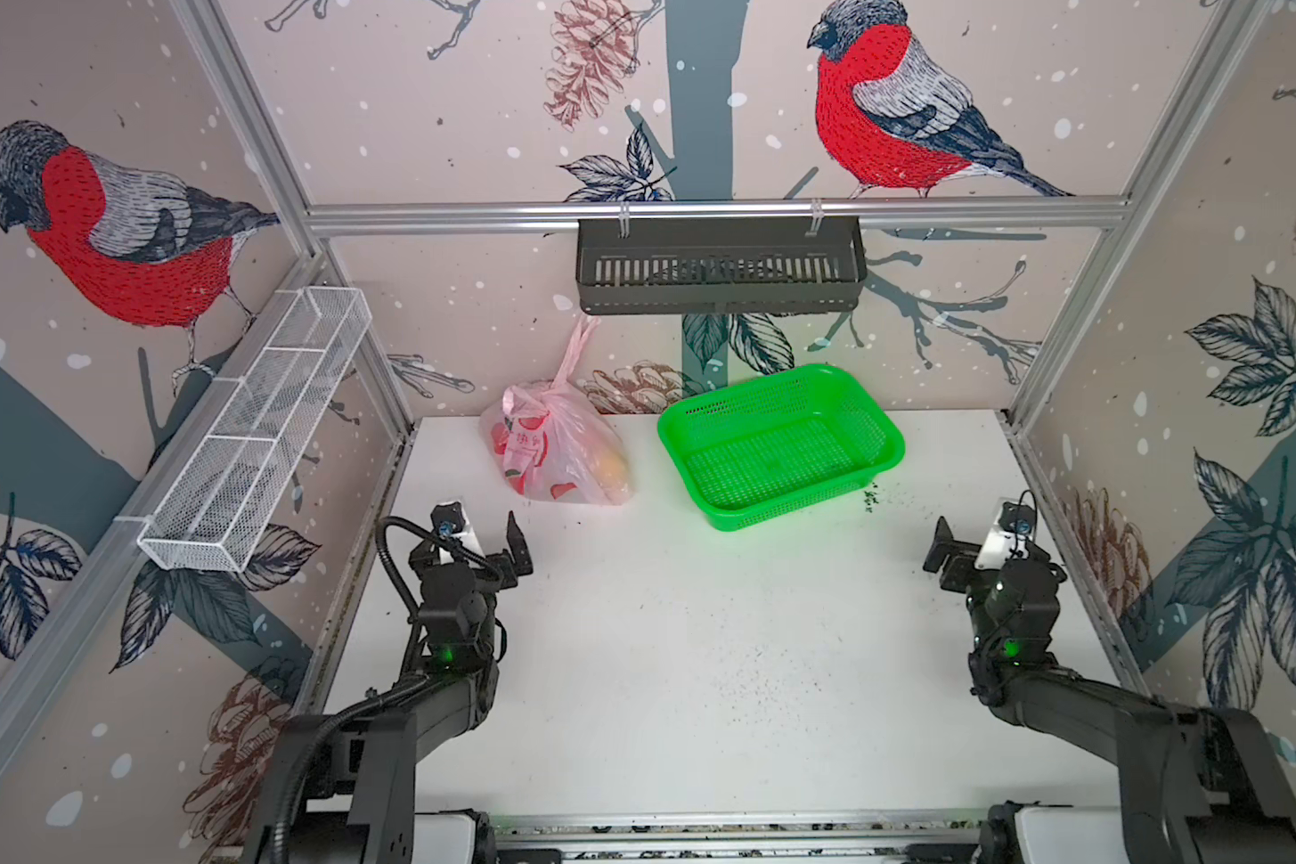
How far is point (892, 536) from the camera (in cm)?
109.8
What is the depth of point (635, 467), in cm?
116.2
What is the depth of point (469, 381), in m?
1.24
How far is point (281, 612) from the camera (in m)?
0.91
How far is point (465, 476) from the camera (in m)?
1.18
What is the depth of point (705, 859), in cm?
77.3
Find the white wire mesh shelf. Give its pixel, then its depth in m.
(315, 330), 0.947 m
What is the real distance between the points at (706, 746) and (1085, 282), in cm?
94.4
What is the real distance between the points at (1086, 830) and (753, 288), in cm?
84.9
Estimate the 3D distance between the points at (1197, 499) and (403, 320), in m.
1.21
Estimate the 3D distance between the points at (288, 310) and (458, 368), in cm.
35.0
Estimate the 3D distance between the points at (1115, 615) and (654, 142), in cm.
100.7
